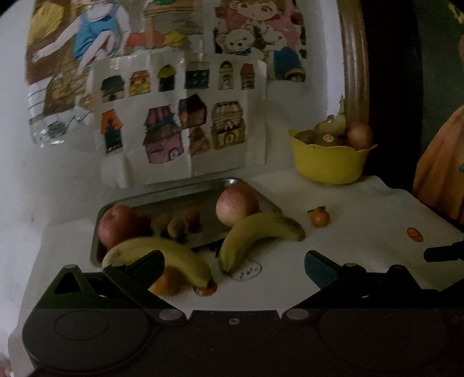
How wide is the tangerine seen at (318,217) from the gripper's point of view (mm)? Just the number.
32
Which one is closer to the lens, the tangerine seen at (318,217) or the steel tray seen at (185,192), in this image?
tangerine
